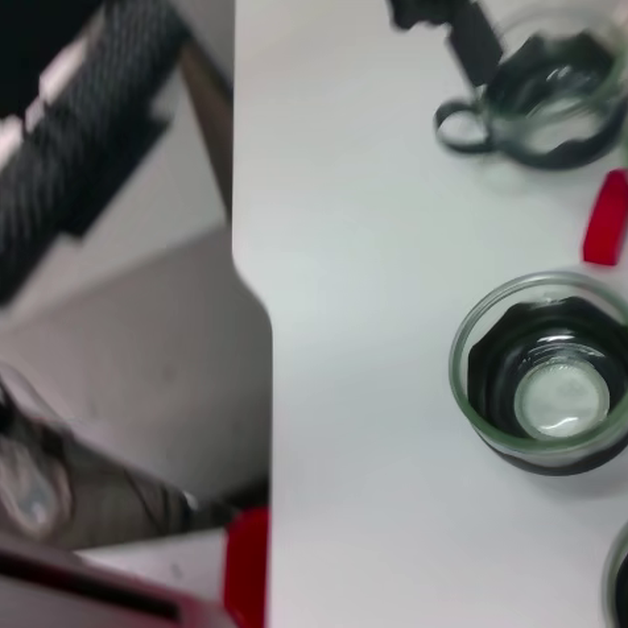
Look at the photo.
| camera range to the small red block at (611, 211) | 36.3 centimeters |
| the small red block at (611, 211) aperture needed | 1.6 centimeters |
